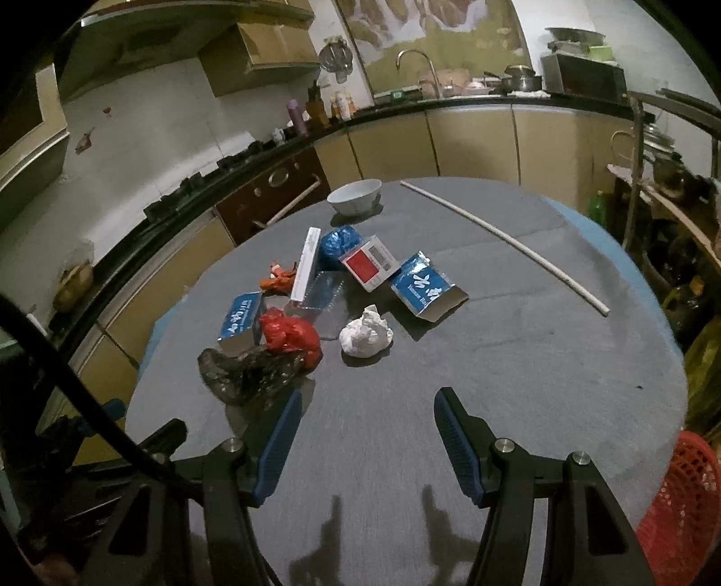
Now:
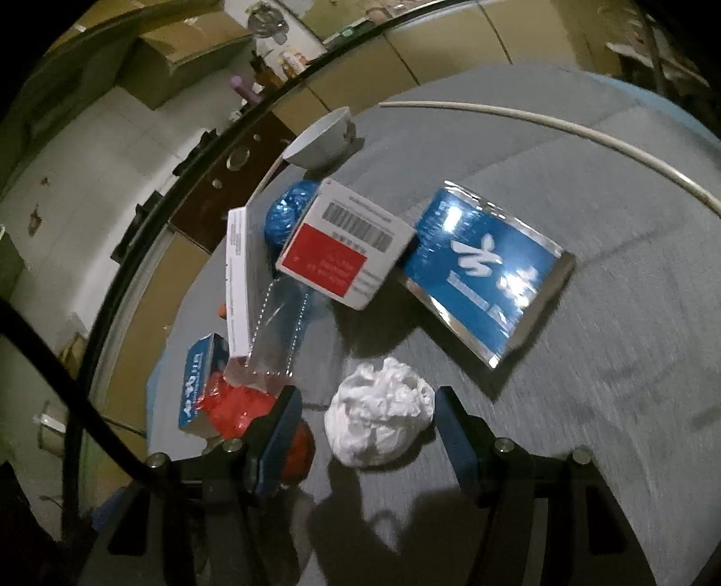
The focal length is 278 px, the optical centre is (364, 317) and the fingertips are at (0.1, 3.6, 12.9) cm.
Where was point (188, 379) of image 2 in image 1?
[234, 313]
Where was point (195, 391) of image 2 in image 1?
[243, 319]
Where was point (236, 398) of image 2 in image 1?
[289, 319]
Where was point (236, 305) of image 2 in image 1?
[303, 276]
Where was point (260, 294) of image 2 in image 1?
[313, 275]
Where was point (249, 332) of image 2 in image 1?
[305, 291]
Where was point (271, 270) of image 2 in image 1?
[322, 265]
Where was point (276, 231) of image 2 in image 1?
[328, 247]
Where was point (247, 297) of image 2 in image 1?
[309, 273]
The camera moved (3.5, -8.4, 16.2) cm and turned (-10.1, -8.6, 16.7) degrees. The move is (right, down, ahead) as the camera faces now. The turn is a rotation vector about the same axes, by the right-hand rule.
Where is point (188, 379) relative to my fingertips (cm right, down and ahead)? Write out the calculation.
Same point in image 1: (234, 313)
Lens distortion: too large to triangulate
Depth ≈ 21.8 cm
Right of the camera ≈ -16.6 cm
Down from the camera ≈ 5.8 cm
Offset = (right, down, depth) - fingertips = (-16.6, 5.8, 21.8) - (0.1, 3.6, 12.9) = (-16.7, 2.2, 8.9) cm
Is that point where the fingertips would close? no
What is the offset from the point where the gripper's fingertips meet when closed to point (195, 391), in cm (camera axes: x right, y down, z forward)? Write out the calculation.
Same point in image 1: (243, 319)
Lens distortion: too large to triangulate
Depth ≈ 20.0 cm
Right of the camera ≈ -14.5 cm
Down from the camera ≈ 6.4 cm
Offset = (right, down, depth) - fingertips = (-14.5, 6.4, 20.0) - (0.1, 3.6, 12.9) = (-14.6, 2.8, 7.1) cm
Is that point where the fingertips would close? no
